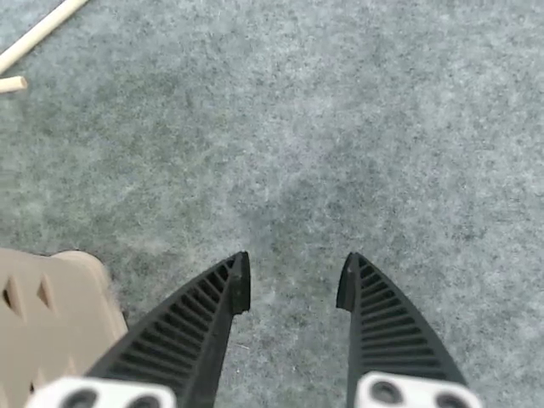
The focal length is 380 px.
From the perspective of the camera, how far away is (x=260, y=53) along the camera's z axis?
0.193 meters

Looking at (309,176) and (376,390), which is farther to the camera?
(309,176)

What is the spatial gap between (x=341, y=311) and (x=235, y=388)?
0.054 meters

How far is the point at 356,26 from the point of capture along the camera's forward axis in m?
0.197

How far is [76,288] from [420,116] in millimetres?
168

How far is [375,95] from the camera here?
0.188m

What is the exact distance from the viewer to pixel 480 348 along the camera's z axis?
164 mm

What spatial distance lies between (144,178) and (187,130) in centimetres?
3.0

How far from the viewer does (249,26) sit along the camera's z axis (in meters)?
0.197

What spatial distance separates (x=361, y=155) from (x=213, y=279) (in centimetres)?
10.0

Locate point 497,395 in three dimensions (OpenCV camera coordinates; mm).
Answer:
(95, 81, 160)

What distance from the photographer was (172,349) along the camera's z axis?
0.286 feet

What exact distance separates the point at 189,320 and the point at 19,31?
186mm

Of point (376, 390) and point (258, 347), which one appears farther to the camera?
point (258, 347)

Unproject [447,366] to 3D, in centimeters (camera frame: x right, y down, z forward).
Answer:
(3.8, 3.5, 8.1)

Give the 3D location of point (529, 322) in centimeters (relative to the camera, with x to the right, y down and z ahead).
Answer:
(11.2, 5.2, 16.6)

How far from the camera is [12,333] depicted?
0.329 feet

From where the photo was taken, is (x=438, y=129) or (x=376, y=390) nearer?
(x=376, y=390)

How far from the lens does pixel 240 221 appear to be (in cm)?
17.5

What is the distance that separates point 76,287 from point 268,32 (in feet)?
0.483

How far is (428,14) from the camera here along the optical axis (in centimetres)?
19.7
